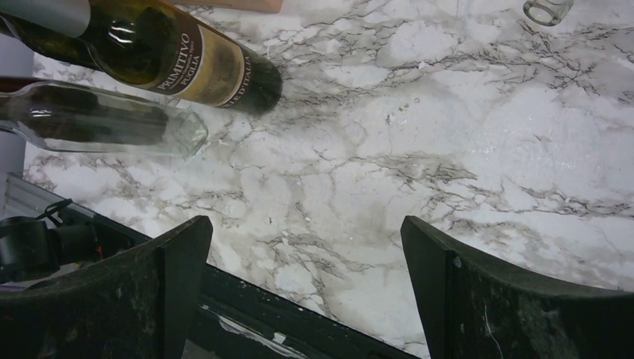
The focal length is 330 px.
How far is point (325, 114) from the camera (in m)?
0.388
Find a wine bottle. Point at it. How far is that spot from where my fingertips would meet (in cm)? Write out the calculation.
Where the fingertips would meet: at (307, 222), depth ≈ 14.9 cm
Wine bottle: at (69, 117), depth ≈ 30.3 cm
Ahead = object depth - fingertip depth = 30.3 - 14.9 = 15.4 cm
Right of the fingertips ≈ -23.1 cm
Down from the fingertips ≈ -7.9 cm
Straight-line distance = √(ahead² + right² + down²) = √(15.4² + (-23.1)² + (-7.9)²) = 28.9 cm
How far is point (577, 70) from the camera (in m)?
0.290
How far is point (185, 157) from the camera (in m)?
0.479
